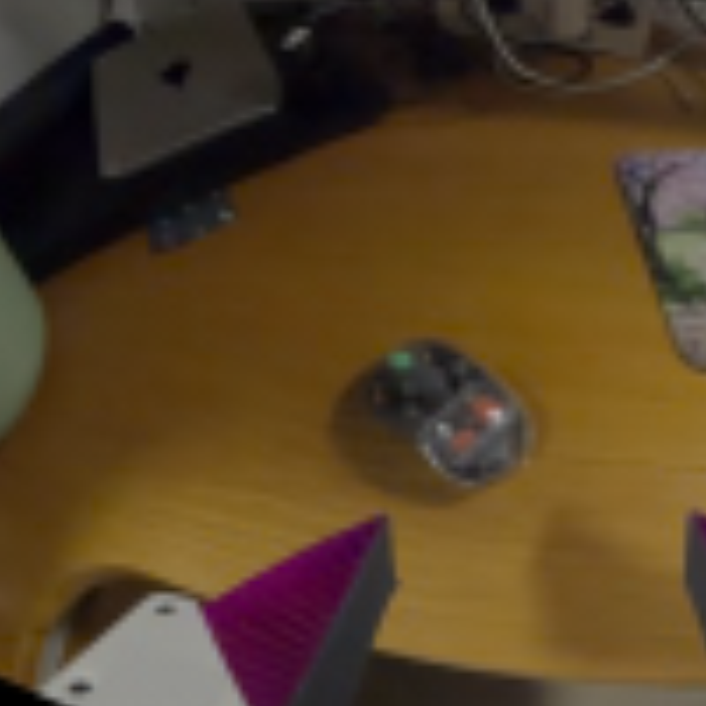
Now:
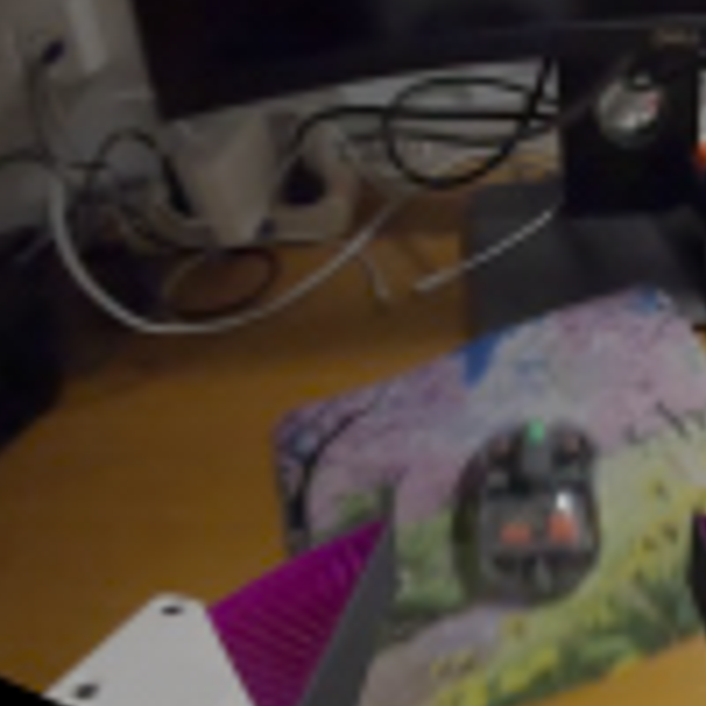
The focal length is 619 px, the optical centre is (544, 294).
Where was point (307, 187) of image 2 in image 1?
[623, 14]
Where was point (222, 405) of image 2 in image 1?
[563, 143]
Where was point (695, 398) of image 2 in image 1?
out of view
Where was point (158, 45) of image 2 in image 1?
out of view
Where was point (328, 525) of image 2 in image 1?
[670, 226]
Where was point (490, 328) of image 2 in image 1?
out of view
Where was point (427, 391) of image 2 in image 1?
out of view
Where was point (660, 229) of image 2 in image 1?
out of view
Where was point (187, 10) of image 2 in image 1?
out of view
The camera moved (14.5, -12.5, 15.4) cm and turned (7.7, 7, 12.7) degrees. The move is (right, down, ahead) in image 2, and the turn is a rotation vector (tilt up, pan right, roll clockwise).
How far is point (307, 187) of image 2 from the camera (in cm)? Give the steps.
In image 1: (623, 14)
Lens distortion: too large to triangulate
Depth ≈ 48.8 cm
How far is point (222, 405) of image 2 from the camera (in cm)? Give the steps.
In image 1: (563, 143)
Lens distortion: too large to triangulate
Depth ≈ 36.4 cm
